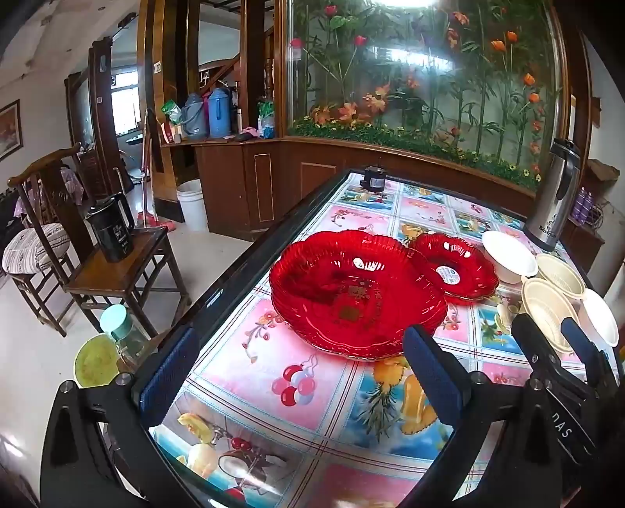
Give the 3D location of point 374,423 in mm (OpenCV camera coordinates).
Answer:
(64, 145, 164)

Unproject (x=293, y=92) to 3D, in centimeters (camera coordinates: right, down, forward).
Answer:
(-4.2, -99.0, 122.1)

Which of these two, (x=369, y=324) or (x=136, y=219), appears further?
(x=136, y=219)

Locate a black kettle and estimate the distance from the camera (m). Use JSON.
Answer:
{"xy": [111, 229], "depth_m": 0.699}

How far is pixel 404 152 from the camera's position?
3.715ft

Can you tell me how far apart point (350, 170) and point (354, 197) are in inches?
7.65

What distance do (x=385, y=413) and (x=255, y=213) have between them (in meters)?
1.54

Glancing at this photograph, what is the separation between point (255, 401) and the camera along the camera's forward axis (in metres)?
0.18

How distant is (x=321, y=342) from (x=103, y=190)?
3673 millimetres

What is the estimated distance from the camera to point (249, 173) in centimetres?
142.5

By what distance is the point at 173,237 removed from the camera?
69.73 inches

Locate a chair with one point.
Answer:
(39, 238)

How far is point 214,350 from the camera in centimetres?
22.7

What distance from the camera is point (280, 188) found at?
60.99 inches

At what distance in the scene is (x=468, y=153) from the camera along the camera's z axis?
101.6 cm

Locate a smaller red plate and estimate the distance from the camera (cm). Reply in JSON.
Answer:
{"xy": [453, 268], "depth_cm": 33.5}

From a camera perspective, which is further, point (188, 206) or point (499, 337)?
point (188, 206)

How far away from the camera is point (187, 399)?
0.575ft

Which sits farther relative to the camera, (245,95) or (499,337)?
(245,95)

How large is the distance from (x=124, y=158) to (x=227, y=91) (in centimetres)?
286.1
